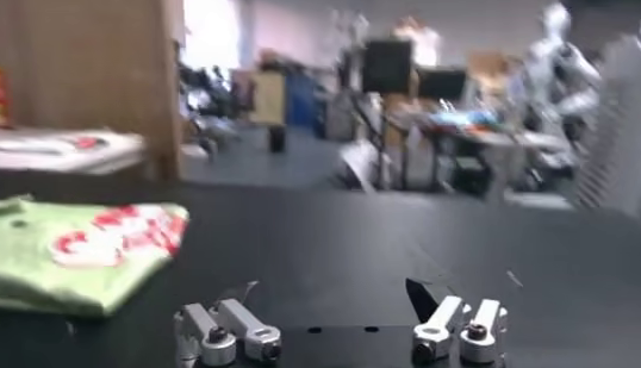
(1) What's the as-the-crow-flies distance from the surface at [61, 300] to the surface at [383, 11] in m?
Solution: 6.03 m
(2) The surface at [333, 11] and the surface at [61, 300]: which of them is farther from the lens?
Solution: the surface at [333, 11]
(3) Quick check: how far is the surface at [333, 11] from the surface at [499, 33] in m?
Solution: 2.41 m
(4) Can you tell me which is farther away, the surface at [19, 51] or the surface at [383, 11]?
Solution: the surface at [383, 11]
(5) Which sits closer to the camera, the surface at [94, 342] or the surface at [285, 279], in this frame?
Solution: the surface at [94, 342]
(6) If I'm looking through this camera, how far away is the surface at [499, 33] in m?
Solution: 5.68 m
